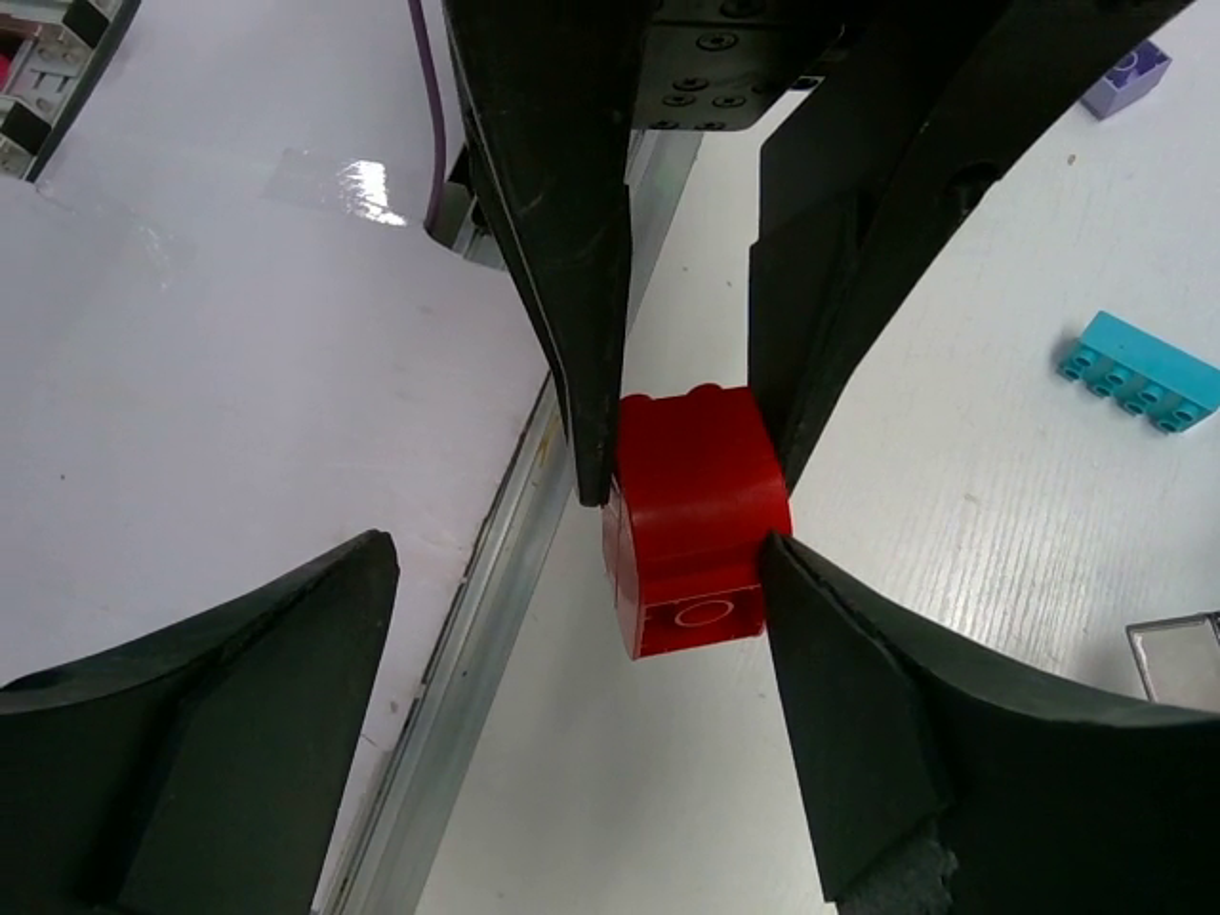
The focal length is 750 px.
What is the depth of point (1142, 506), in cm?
35.3
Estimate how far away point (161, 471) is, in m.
0.502
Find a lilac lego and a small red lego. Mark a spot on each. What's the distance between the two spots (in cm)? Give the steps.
Lilac lego: at (1133, 77), depth ≈ 38.7 cm
Small red lego: at (700, 496), depth ≈ 14.5 cm
Gap across the image ≈ 33.2 cm
Depth gap = 38.7 − 14.5 = 24.2 cm
Distance = √(gap across the image² + depth gap²) = √(33.2² + 24.2²) = 41.1 cm
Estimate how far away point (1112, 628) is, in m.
0.343
